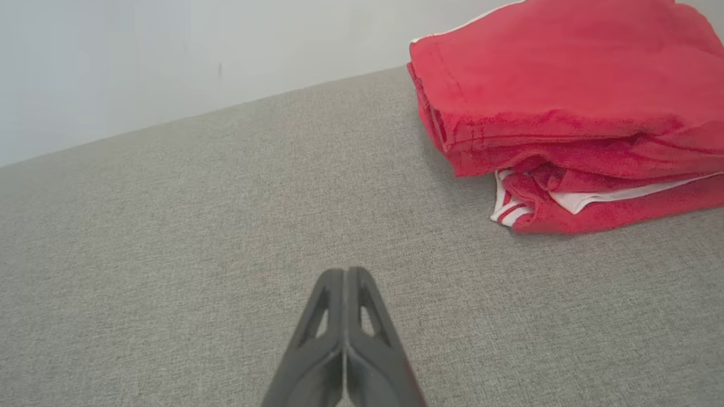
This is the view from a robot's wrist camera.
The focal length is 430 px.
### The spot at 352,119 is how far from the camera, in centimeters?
In this image, the depth of the spot at 352,119 is roughly 36.4 centimeters.

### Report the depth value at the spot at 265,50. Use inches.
The estimated depth of the spot at 265,50 from the camera is 24.0 inches.

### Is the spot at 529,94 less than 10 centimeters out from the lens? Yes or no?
no

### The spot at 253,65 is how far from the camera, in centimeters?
The camera is separated from the spot at 253,65 by 61.9 centimeters.

